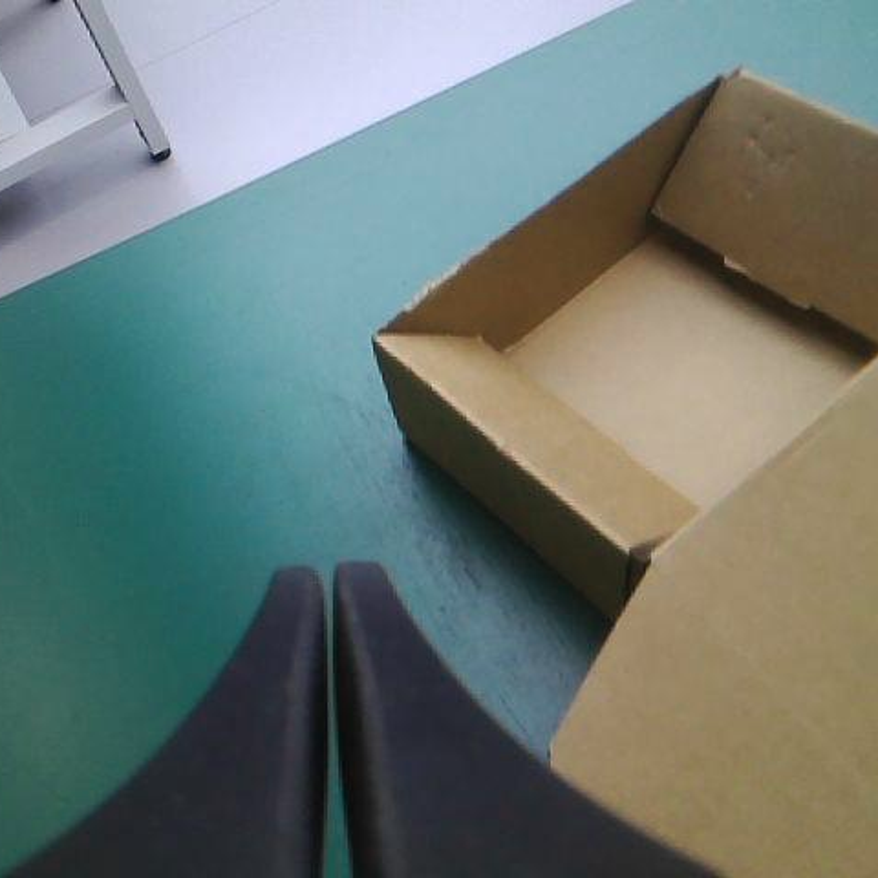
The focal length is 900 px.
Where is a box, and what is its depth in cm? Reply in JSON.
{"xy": [602, 374], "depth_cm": 56.9}
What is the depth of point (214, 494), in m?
0.588
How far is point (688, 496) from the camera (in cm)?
50.9
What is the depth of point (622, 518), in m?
0.413
